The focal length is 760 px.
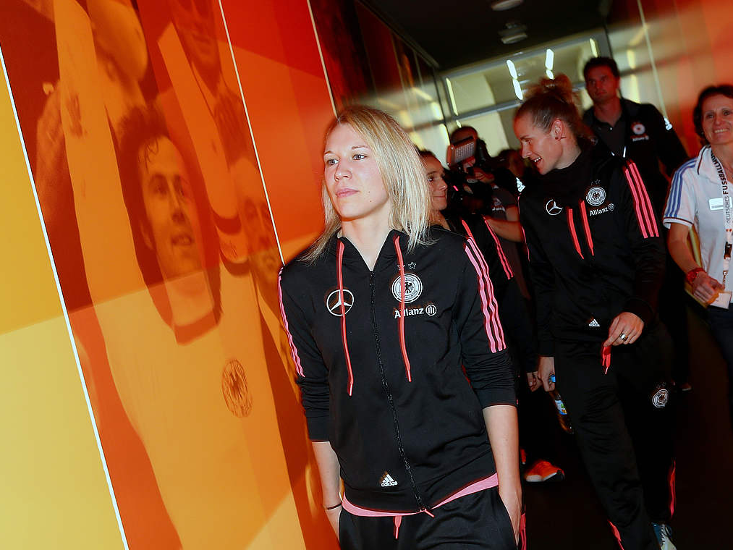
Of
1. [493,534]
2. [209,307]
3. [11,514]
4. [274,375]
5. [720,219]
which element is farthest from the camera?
[720,219]

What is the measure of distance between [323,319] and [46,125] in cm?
74

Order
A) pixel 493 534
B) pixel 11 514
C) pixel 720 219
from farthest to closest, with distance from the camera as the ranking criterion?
pixel 720 219, pixel 493 534, pixel 11 514

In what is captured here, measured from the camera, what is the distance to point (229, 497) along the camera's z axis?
208 centimetres

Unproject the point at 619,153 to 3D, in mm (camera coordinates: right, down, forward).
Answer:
(1603, -767, 4778)

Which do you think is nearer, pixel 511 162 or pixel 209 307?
pixel 209 307

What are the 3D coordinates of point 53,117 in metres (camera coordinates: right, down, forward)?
(-0.67, -0.34, 1.62)

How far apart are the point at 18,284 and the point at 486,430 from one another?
108 centimetres

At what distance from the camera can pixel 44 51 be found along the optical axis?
1.64 metres

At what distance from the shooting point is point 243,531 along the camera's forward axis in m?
2.14

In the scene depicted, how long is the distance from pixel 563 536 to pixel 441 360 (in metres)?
2.12

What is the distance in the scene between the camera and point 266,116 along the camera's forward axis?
3.11 metres

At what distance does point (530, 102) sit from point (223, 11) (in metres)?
1.22

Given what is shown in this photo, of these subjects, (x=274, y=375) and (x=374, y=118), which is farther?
(x=274, y=375)

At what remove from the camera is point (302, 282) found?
6.09 ft

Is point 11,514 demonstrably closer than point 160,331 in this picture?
Yes

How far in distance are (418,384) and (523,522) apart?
505 mm

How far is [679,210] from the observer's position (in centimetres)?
331

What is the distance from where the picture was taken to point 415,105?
8677 mm

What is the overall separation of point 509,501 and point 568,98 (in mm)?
1782

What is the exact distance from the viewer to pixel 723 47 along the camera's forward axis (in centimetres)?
485

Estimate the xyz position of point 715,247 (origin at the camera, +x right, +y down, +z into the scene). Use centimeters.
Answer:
(149, -12, 321)

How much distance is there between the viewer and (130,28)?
206cm
